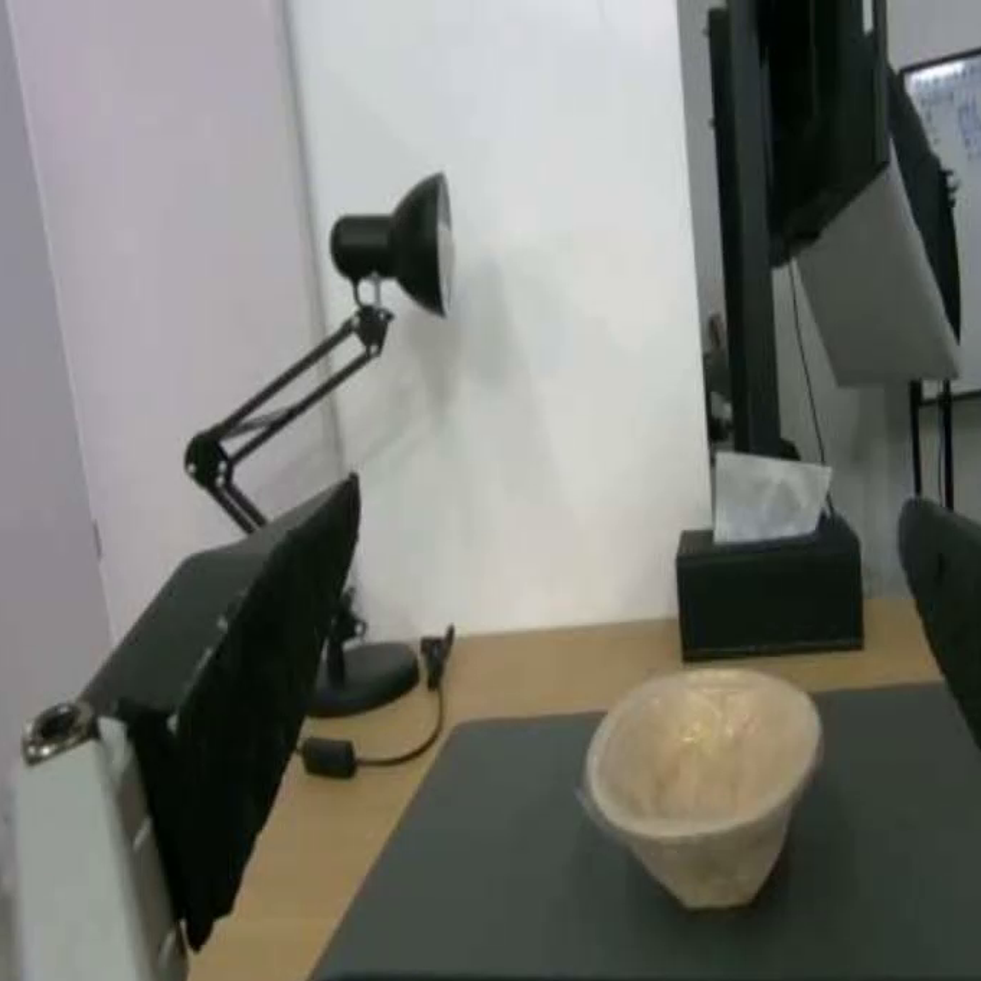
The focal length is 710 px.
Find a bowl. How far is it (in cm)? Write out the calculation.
Position in the image: (702, 784)
Edges: (593, 736), (791, 816)
Apparent size = √((791 − 593)² + (816 − 736)²) = 214 px
Actual size ≈ 14.4 cm
Depth = focal length × actual size / apparent size = 710 × 14.4 / 214 = 47.8 cm
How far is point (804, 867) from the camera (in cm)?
46.6
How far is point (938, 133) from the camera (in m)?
2.654
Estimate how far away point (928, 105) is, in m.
2.648
